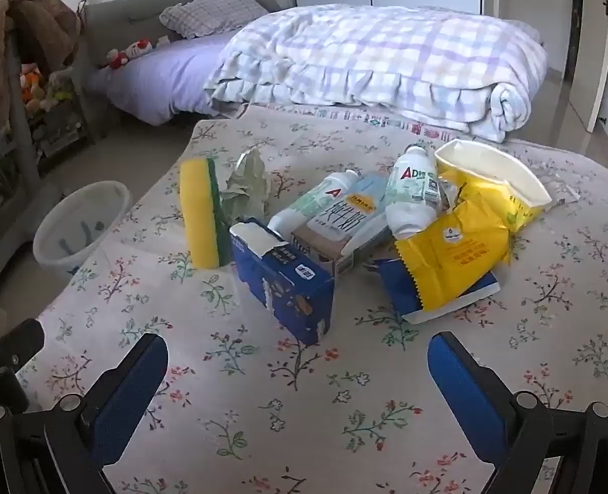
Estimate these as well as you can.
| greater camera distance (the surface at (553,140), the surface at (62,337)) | the surface at (553,140) |
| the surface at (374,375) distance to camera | 198 millimetres |
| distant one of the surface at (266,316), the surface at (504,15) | the surface at (504,15) |
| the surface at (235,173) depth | 270 millimetres |
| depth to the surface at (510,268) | 248 millimetres |
